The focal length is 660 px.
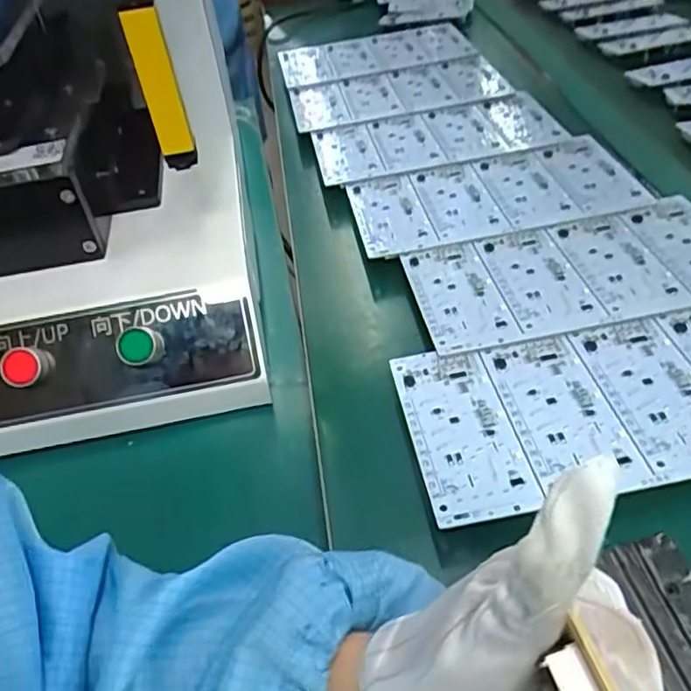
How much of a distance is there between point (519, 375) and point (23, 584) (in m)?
0.28

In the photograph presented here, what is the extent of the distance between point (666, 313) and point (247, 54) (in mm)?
1033

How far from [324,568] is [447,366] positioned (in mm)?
181

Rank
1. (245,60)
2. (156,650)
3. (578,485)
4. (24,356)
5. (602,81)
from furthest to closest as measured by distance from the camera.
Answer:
(245,60)
(602,81)
(24,356)
(156,650)
(578,485)

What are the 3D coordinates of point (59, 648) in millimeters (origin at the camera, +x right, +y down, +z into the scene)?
(-117, 124, 270)

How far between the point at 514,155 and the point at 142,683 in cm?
49.4

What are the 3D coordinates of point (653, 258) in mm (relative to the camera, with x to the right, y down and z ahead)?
(213, -60, 454)

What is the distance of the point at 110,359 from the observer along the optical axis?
1.582 ft

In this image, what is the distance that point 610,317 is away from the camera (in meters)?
0.42

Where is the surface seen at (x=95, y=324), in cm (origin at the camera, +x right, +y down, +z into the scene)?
(-17.8, -1.5, 46.8)

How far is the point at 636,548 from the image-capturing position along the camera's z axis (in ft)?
1.03

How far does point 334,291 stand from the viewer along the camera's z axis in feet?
1.83

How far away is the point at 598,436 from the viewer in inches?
13.90

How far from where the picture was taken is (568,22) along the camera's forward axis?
0.84 meters

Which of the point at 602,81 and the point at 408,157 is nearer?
the point at 408,157

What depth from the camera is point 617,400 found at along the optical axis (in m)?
0.37

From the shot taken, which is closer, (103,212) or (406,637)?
(406,637)

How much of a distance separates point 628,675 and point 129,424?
1.283 ft

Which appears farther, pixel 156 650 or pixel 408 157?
pixel 408 157

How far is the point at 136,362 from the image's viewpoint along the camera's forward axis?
47.2 cm

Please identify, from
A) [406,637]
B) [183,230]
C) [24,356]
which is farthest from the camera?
[183,230]

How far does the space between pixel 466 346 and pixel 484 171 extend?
0.22m

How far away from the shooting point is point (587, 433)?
0.36 metres
